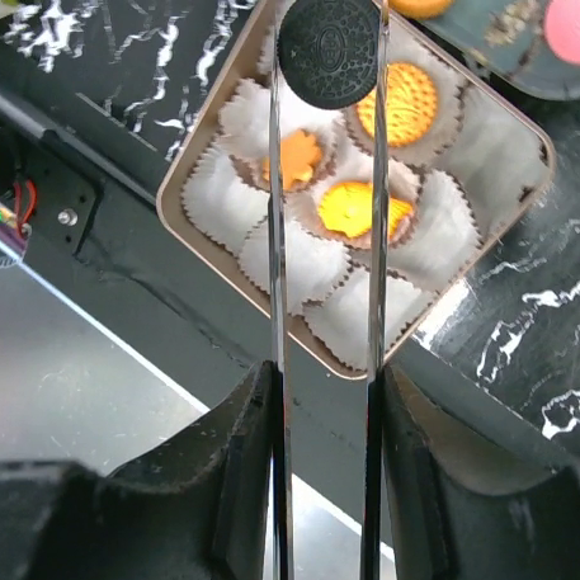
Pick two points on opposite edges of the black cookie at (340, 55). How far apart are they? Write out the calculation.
Real span ≈ 2.5 cm
Edges: (277, 55), (376, 55)
Apparent span = 376 − 277 = 99 px
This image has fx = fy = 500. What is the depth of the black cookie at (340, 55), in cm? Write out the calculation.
Distance from the camera = focal length × real span / apparent span = 500 × 2.5 / 99 = 12.6 cm
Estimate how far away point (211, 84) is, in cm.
35.1
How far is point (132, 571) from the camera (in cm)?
5.1
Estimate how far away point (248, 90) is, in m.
0.311
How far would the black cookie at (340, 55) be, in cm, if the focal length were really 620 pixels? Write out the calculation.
Distance from the camera = focal length × real span / apparent span = 620 × 2.5 / 99 = 15.7 cm
